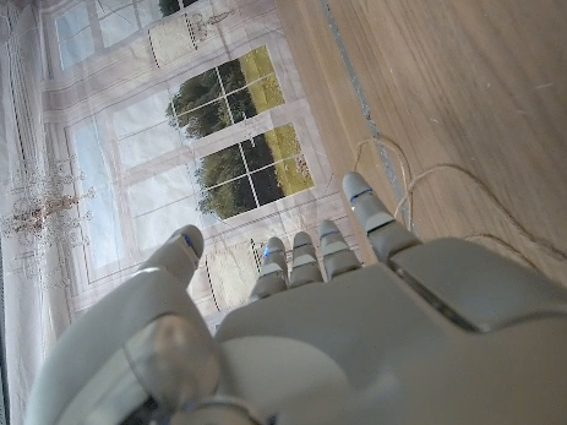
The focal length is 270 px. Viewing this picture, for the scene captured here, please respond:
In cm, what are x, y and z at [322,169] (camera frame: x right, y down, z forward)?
(7.9, -8.3, 60.1)

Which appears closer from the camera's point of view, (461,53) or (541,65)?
(541,65)

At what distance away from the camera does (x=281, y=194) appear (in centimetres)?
59.6

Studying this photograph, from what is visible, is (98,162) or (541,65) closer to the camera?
(541,65)

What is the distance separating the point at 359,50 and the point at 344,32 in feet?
0.136

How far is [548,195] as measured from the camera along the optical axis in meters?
0.158

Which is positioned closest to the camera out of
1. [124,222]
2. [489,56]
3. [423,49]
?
[489,56]

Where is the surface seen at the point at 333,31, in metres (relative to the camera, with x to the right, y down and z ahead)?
(0.060, -0.210, 0.364)

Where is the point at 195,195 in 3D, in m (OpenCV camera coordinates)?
(-0.203, -0.036, 0.599)

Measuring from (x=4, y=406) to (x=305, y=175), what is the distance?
1.553 m

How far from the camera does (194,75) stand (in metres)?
0.657

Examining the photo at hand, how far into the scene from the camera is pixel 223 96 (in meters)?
0.644

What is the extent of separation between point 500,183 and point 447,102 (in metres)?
0.060

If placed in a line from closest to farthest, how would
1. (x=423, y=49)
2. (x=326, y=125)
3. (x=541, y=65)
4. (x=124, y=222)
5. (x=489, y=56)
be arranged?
(x=541, y=65)
(x=489, y=56)
(x=423, y=49)
(x=326, y=125)
(x=124, y=222)

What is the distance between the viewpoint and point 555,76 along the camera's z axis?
13.8 centimetres

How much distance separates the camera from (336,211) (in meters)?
0.590

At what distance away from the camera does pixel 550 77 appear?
0.459ft

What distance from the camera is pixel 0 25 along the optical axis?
0.742m

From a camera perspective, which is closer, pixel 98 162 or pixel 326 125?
pixel 326 125

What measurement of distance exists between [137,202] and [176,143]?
0.159 meters

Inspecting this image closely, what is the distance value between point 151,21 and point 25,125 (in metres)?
0.435

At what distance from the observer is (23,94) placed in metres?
0.678

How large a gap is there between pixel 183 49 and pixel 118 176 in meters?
0.340
